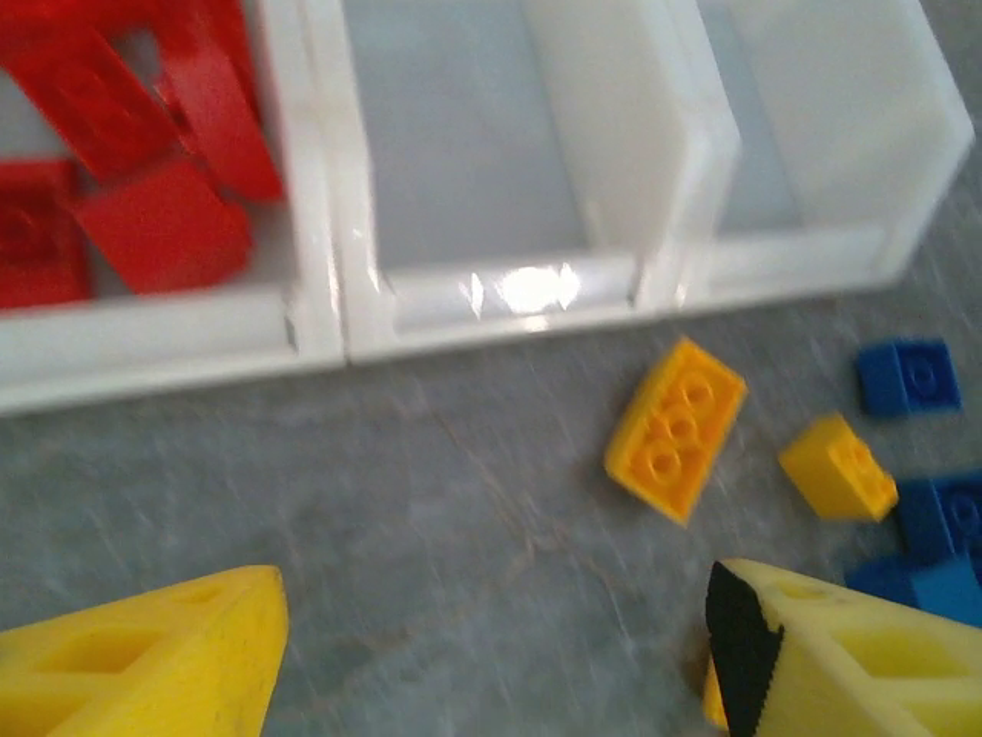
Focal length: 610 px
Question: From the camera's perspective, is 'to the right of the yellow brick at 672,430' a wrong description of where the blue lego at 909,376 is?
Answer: no

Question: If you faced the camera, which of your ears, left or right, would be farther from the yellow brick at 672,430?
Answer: right

